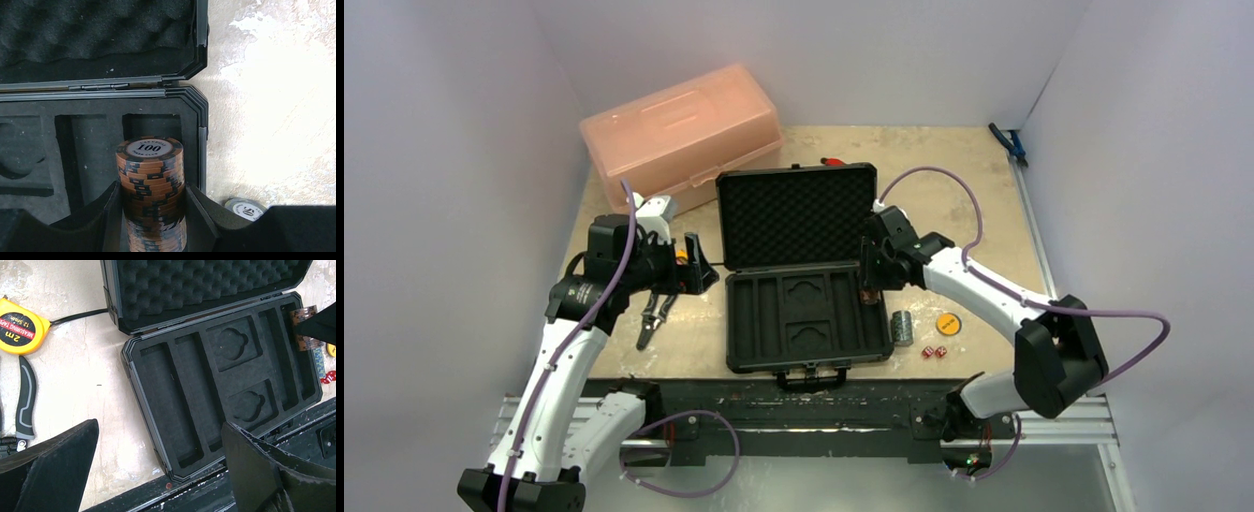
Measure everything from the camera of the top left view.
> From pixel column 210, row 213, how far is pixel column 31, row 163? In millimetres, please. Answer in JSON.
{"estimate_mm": 177}
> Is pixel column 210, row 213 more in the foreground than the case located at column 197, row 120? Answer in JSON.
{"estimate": true}
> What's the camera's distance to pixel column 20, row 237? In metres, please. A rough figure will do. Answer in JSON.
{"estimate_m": 0.03}
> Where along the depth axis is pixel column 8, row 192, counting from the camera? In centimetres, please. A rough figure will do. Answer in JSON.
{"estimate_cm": 19}
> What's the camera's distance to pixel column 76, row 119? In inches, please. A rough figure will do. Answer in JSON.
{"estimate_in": 7}
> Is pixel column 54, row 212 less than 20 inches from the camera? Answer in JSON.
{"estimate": true}
